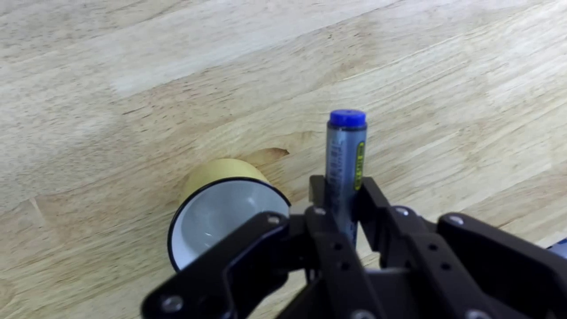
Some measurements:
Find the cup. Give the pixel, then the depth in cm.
[230, 199], 31.4 centimeters
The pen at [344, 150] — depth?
roughly 15.0 centimeters
